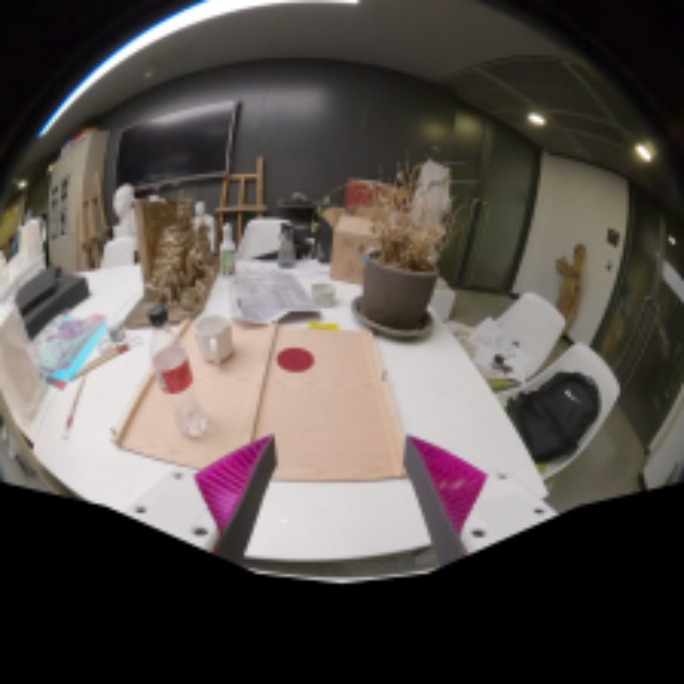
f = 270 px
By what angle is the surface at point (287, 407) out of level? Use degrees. approx. 1°
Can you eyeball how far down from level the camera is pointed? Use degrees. approx. 34°
